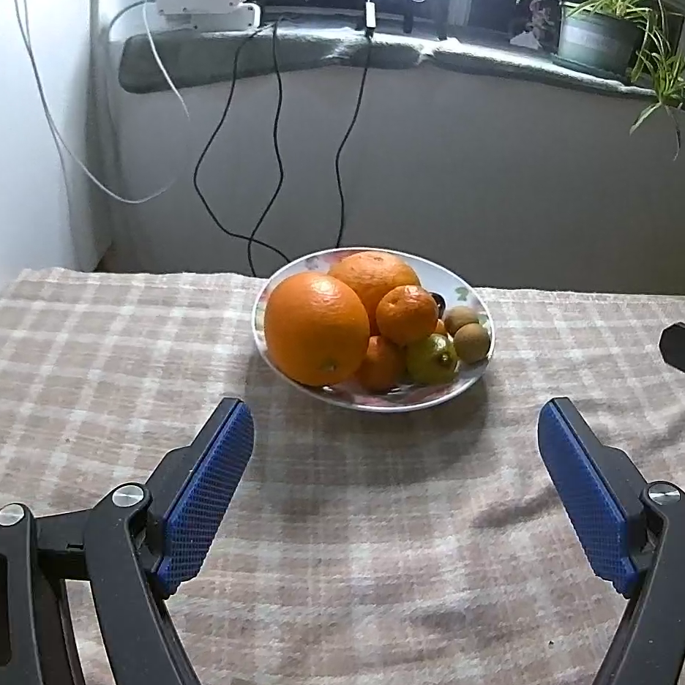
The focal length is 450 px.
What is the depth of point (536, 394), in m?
0.32
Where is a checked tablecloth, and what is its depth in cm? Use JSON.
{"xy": [112, 367], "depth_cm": 28.1}
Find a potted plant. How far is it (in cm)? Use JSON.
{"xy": [599, 31], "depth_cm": 57.9}
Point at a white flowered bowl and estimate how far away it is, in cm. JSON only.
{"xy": [439, 394], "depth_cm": 27.3}
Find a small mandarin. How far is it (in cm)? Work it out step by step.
Location: (405, 314)
Endpoints: (395, 288), (417, 341)
Apparent size = sqrt((417 - 395)^2 + (341 - 288)^2) = 57 px
True size: about 3.6 cm
Depth = focal length * true size / apparent size = 450 * 3.6 / 57 = 28.4 cm
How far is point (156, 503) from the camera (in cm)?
7.0
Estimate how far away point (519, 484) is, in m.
0.25
